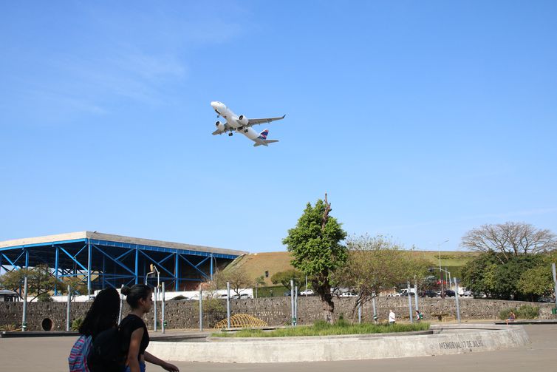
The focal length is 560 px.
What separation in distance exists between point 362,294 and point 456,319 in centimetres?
2447

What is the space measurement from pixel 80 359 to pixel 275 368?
9338 millimetres

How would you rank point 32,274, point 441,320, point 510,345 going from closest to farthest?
point 510,345
point 441,320
point 32,274

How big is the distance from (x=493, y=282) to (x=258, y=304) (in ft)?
92.3

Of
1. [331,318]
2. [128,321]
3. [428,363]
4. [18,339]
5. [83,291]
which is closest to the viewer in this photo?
[128,321]

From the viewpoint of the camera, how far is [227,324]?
46031 millimetres

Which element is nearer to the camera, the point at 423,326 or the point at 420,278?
the point at 423,326

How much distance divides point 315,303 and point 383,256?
73.3ft

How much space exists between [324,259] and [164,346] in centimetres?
973

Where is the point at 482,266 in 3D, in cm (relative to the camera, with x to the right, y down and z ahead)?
(2465, 975, 6825)

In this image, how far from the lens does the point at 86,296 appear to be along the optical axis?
60.1 metres

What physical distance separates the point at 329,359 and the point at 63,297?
53.0 m

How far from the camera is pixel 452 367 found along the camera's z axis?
12.9m

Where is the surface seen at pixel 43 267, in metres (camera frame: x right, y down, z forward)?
(-29.05, 10.03, 69.56)

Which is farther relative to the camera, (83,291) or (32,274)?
(83,291)

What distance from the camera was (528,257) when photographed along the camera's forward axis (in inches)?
2479

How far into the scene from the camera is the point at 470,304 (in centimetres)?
5084

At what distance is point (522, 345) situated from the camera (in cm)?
1864

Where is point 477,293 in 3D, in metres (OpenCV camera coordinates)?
(24.65, 13.26, 69.75)

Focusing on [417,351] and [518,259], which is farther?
[518,259]

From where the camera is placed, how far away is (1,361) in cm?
1742

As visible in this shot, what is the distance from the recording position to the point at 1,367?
1552cm

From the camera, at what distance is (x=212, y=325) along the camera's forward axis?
50.0 metres
